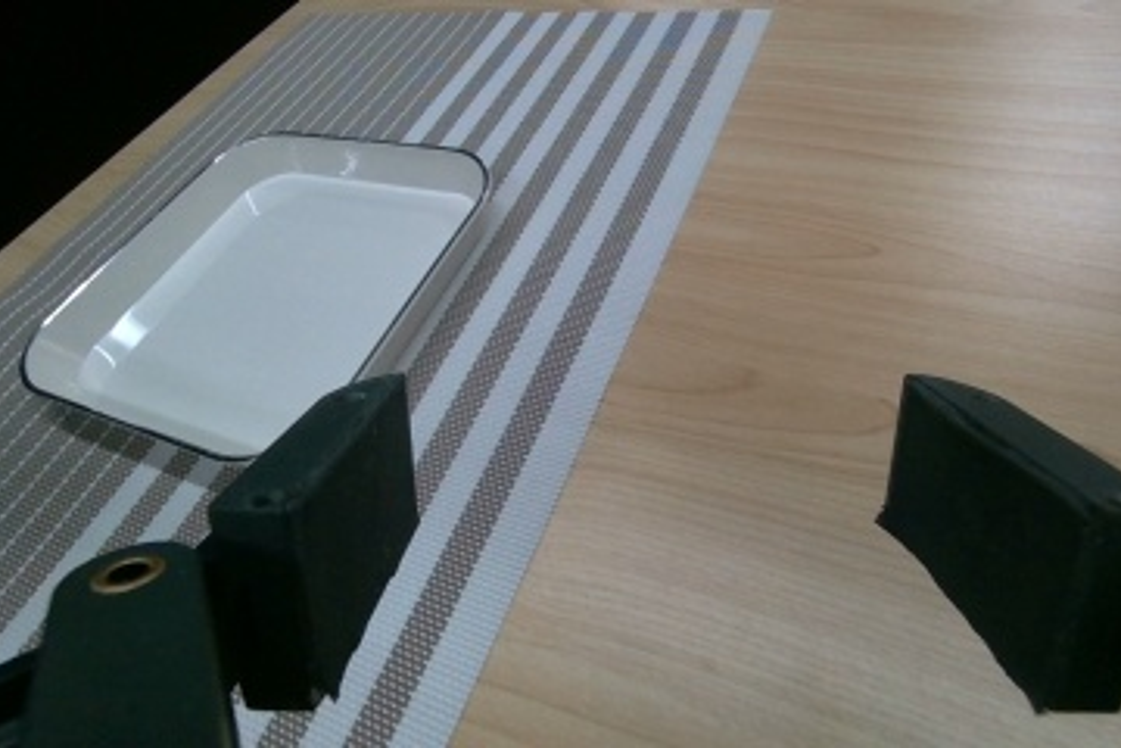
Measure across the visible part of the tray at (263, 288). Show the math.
Actual size ≈ 15.8 cm
Edge pixels: (121, 420), (418, 144)
Size in the image = sqrt((418 - 121)^2 + (420 - 144)^2) = 405 px
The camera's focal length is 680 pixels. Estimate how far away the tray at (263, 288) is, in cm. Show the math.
Distance = focal length * actual size / size in the image = 680 * 15.8 / 405 = 26.5 cm
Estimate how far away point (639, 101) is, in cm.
30.4
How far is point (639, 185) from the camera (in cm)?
27.0
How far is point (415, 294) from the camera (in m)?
0.23
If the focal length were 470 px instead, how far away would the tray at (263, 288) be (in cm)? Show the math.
Distance = focal length * actual size / size in the image = 470 * 15.8 / 405 = 18.3 cm
